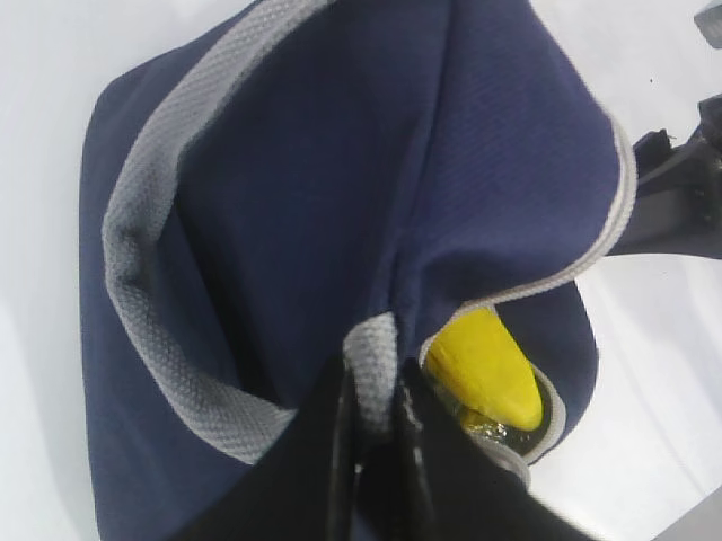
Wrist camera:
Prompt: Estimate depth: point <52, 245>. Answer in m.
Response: 0.312

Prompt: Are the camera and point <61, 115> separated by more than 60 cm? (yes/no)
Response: No.

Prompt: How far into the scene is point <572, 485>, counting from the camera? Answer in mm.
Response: 462

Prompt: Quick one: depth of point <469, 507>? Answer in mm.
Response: 67

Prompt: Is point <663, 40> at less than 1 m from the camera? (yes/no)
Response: Yes.

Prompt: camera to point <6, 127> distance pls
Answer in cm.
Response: 31.4

